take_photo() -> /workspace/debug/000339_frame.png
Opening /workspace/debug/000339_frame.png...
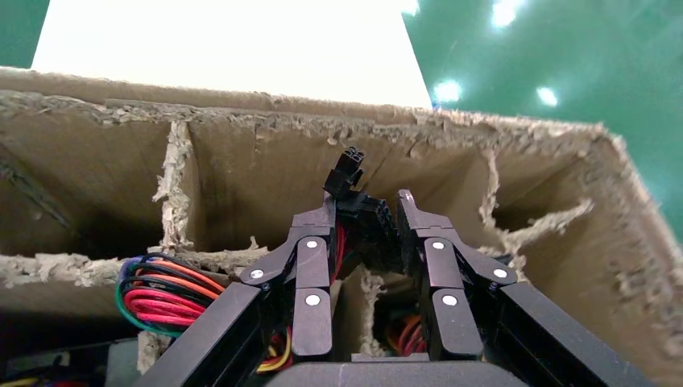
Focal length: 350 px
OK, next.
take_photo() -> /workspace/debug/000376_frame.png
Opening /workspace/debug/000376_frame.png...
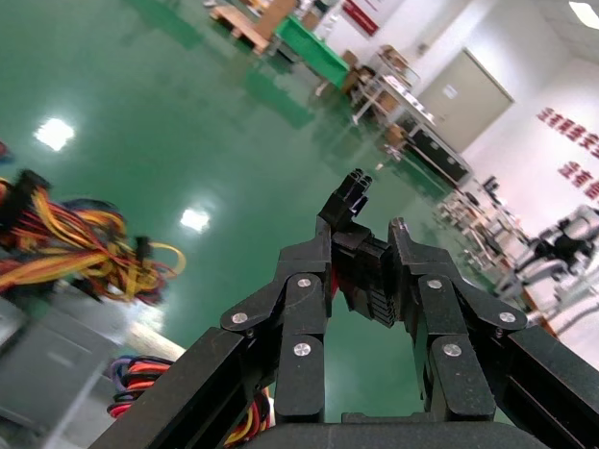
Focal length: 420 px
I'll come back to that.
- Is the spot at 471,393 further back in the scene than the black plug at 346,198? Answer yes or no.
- no
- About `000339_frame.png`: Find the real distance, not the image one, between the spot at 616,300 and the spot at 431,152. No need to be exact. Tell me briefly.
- Estimated: 17 cm.
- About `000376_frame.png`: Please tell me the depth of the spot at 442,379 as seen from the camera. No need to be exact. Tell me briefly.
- Approximately 8 cm.
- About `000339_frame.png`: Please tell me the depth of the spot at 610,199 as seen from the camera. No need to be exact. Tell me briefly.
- Approximately 24 cm.
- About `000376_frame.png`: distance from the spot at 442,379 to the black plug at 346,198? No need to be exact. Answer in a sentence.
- I get 8 cm.
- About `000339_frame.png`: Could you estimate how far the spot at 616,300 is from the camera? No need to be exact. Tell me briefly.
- 24 cm from the camera.
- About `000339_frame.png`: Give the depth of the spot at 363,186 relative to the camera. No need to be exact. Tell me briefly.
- 25 cm or so.
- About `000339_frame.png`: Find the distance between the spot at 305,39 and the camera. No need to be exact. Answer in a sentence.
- The camera is 54 cm from the spot at 305,39.
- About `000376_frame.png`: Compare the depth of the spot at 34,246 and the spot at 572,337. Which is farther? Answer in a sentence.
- The spot at 572,337 is further away.
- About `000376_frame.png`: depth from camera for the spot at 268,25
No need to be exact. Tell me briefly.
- Somewhere near 592 cm.
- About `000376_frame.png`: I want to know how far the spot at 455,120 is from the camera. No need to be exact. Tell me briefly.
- Looks like 758 cm.
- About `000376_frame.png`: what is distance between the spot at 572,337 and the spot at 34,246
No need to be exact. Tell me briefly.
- Roughly 559 cm.
